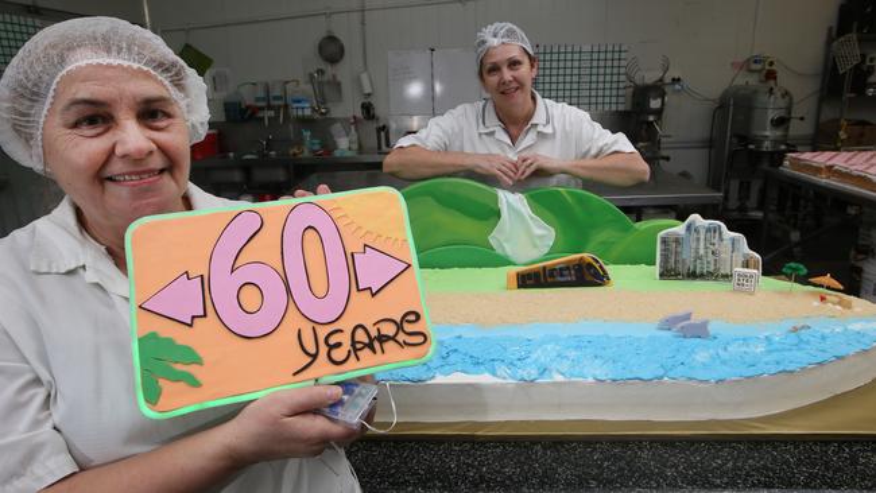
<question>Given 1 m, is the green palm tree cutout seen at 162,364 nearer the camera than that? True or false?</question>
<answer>true</answer>
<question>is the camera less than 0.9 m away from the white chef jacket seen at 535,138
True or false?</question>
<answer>false</answer>
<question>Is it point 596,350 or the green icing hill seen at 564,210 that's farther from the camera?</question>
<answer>Probably the green icing hill seen at 564,210.</answer>
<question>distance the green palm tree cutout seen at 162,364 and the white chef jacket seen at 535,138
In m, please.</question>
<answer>Around 1.195 m, point to point.</answer>
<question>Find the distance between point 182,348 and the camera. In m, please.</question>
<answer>That's 0.707 m.</answer>
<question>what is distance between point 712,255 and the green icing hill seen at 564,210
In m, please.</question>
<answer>That's roughly 0.326 m.</answer>
